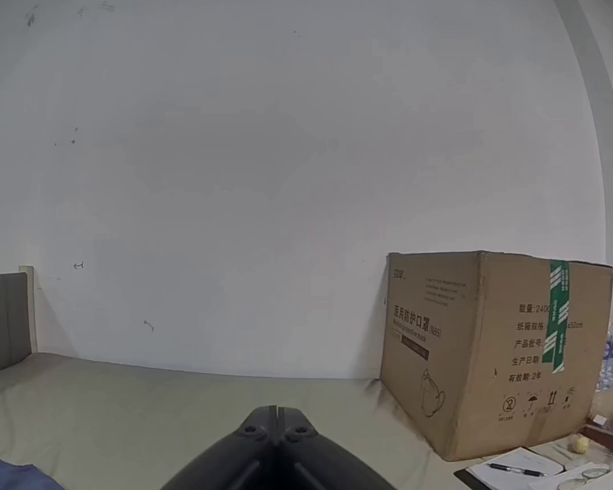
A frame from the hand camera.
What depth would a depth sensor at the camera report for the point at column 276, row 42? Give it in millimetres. 1235 mm.
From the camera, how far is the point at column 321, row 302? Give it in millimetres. 1201 mm.
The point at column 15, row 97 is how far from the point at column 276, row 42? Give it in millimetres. 1342 mm.
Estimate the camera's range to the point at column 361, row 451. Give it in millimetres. 651 mm.
